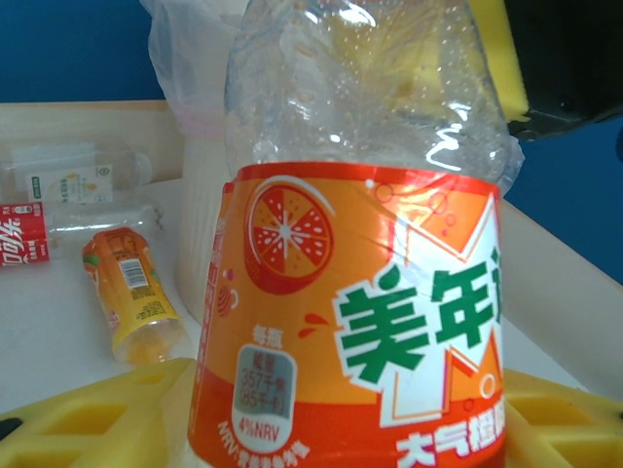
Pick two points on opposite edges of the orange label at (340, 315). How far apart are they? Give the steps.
Physical size ≈ 5.1 cm
Endpoints: (211, 315), (499, 315)
Size in pixels = 499 − 211 = 288 px
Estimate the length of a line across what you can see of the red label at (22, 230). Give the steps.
Physical size ≈ 5.9 cm
Endpoints: (20, 204), (25, 263)
Size in pixels = √((25 − 20)² + (263 − 204)²) = 59 px
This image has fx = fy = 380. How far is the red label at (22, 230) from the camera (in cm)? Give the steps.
Distance from the camera = focal length × physical size ÷ size in pixels = 380 × 5.9 ÷ 59 = 38.0 cm
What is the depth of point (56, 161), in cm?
41.9
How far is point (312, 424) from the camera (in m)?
0.057
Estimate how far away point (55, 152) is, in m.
0.426
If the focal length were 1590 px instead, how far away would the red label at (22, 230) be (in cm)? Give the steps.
Distance from the camera = focal length × physical size ÷ size in pixels = 1590 × 5.9 ÷ 59 = 159.0 cm
